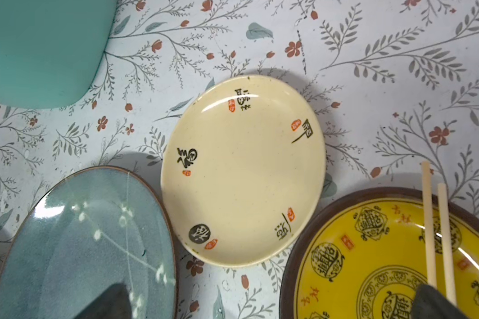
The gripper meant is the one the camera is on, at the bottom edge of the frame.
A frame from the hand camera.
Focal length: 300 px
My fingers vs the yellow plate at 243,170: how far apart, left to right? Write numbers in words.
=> Three centimetres to the left
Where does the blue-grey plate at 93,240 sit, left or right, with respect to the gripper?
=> Left
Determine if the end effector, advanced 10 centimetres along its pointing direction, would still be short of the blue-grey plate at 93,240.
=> Yes
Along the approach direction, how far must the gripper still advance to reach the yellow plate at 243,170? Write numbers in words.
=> Sixteen centimetres
